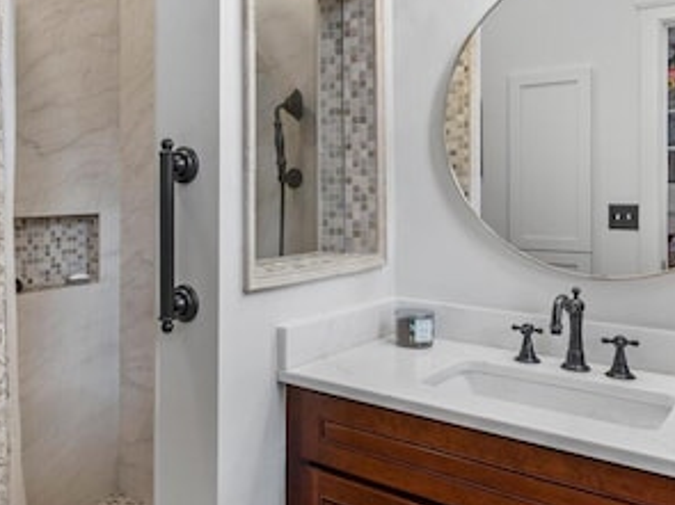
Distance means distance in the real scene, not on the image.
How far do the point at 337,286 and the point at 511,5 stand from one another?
0.89m

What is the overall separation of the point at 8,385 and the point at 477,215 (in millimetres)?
1460

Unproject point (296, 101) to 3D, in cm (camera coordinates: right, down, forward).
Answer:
(-12, -42, 180)

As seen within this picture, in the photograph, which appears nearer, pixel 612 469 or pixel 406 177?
pixel 612 469

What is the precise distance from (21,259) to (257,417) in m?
1.31

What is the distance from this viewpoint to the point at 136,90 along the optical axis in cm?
258

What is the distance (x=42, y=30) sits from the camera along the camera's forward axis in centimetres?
232

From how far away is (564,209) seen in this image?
5.98 feet

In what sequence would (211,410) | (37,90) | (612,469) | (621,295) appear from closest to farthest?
(612,469), (211,410), (621,295), (37,90)

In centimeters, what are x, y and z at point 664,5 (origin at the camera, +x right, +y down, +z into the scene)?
(77, -59, 165)

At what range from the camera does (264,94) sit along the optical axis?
1648 millimetres

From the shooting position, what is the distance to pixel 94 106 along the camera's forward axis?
2556 millimetres

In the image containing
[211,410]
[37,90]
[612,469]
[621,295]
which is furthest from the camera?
[37,90]

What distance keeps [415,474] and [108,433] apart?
1696 millimetres

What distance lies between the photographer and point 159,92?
5.09 ft

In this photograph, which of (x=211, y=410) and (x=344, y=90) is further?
(x=344, y=90)

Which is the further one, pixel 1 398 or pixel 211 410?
pixel 1 398

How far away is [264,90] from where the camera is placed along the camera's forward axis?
1.64 m

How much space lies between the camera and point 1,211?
75.5 inches

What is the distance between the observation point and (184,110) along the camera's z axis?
4.92ft

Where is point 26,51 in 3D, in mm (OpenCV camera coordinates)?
(-1133, -733, 2280)

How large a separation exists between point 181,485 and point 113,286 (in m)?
1.33

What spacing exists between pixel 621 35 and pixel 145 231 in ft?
5.77
